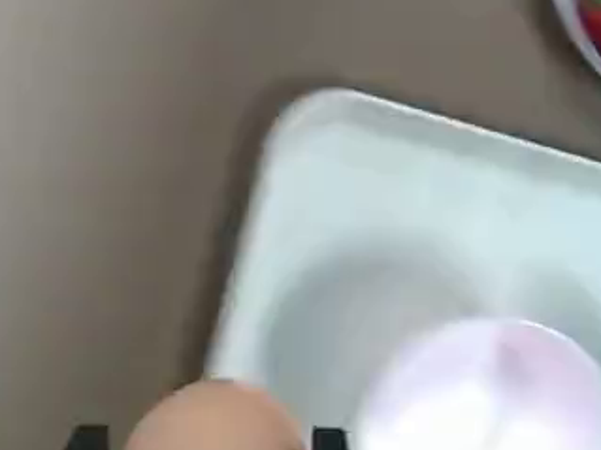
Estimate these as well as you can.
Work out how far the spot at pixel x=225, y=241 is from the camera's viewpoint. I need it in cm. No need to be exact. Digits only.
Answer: 34
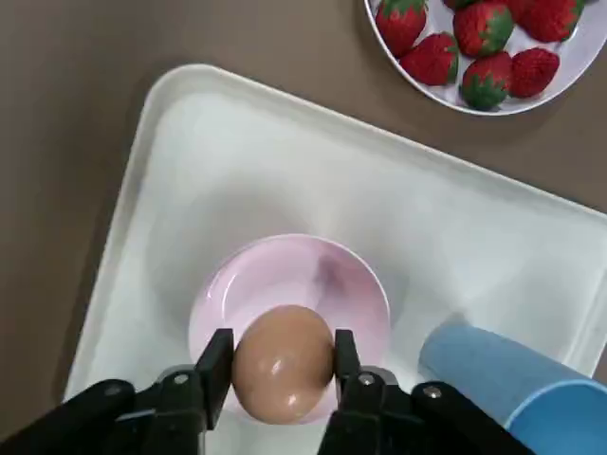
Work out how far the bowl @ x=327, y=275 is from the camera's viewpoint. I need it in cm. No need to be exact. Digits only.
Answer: 24
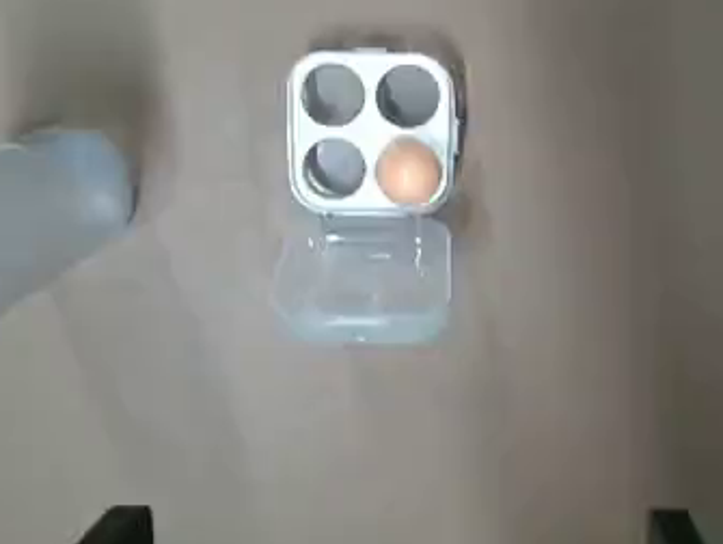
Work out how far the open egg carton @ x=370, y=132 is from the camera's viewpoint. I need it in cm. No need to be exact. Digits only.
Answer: 53
